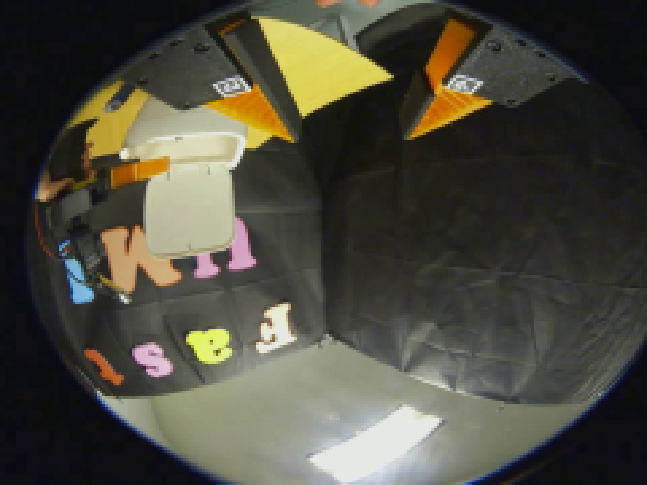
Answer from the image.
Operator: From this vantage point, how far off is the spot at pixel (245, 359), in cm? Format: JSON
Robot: {"answer_cm": 94.9}
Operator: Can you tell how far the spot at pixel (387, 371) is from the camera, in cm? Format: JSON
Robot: {"answer_cm": 179.4}
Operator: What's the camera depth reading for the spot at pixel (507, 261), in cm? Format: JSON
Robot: {"answer_cm": 42.2}
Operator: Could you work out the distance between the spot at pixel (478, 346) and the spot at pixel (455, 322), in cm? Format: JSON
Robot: {"answer_cm": 14.0}
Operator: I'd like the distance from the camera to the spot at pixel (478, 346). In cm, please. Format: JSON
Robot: {"answer_cm": 48.8}
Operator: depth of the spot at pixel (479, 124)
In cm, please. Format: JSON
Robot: {"answer_cm": 41.1}
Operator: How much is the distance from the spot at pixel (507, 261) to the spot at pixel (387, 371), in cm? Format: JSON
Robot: {"answer_cm": 203.2}
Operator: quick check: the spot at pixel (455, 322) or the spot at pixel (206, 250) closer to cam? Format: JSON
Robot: {"answer": "spot at pixel (206, 250)"}
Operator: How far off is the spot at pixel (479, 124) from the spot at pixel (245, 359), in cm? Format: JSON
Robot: {"answer_cm": 152.6}
